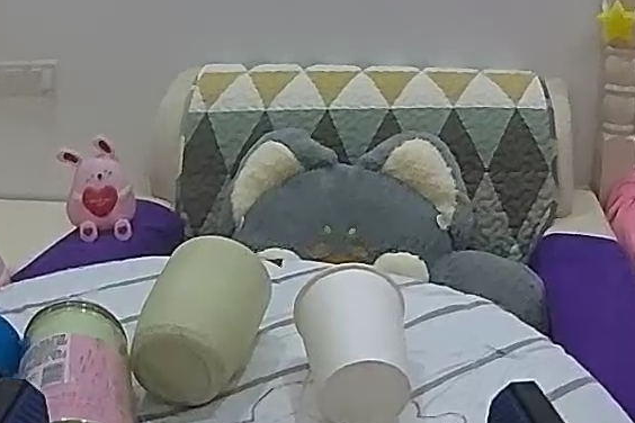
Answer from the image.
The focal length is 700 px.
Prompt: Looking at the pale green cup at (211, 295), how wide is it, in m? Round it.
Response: Approximately 0.07 metres.

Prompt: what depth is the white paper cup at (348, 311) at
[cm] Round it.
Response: Approximately 40 centimetres.

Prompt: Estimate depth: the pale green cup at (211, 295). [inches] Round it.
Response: Approximately 17 inches.

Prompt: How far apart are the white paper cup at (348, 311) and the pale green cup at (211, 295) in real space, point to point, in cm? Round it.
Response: Approximately 9 centimetres.

